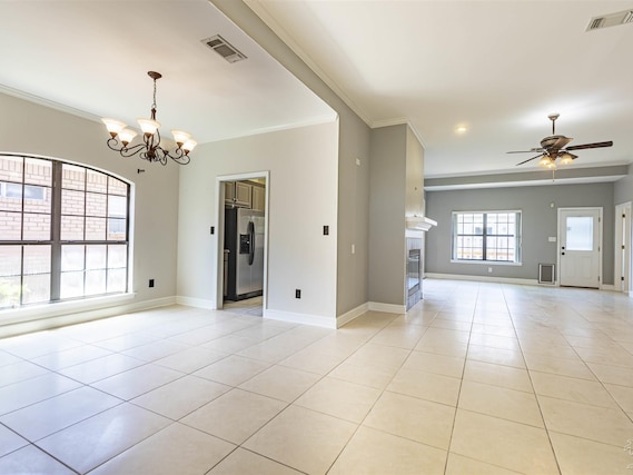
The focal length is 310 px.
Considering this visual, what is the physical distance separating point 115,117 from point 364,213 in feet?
12.5

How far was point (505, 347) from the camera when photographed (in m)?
3.33

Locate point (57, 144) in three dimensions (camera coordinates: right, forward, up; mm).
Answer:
(-3281, 4144, 1186)

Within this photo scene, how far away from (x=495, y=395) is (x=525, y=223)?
7.59 m

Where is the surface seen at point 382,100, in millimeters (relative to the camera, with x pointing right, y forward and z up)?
(891, 4206, 1847)

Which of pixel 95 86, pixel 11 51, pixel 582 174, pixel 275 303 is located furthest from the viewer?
pixel 582 174

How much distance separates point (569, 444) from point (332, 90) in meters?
3.83

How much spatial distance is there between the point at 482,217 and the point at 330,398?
839 centimetres

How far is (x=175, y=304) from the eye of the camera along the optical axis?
552 centimetres

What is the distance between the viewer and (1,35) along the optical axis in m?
2.74

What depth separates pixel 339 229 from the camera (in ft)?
13.6

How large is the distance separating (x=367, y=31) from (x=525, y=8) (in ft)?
4.16

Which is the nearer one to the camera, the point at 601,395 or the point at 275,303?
the point at 601,395

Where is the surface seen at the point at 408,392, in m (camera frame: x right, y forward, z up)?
(0.70, 2.36, -1.18)

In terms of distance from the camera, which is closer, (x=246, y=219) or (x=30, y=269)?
(x=30, y=269)

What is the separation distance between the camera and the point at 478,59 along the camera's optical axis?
10.4 ft

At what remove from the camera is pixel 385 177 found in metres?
4.94

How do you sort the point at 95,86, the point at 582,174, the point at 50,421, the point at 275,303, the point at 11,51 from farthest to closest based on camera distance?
the point at 582,174
the point at 275,303
the point at 95,86
the point at 11,51
the point at 50,421

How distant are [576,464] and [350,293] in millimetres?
3049

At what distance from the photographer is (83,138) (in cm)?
441

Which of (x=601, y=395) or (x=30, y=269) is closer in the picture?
(x=601, y=395)

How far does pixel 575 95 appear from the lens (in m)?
3.83

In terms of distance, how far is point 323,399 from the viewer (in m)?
2.27
